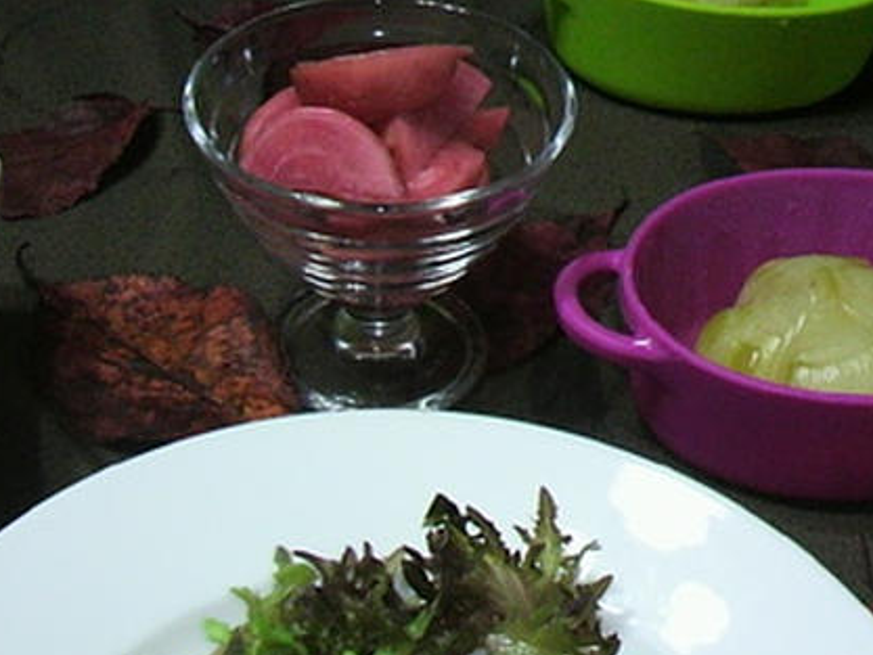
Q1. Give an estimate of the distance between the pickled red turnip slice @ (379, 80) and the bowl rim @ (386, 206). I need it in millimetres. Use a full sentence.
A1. The straight-line distance between the pickled red turnip slice @ (379, 80) and the bowl rim @ (386, 206) is 43 millimeters.

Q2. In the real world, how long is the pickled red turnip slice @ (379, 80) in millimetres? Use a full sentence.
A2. Judging from the image, the pickled red turnip slice @ (379, 80) is about 41 millimeters long.

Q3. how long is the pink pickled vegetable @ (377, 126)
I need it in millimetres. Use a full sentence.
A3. At full length, the pink pickled vegetable @ (377, 126) measures close to 64 millimeters.

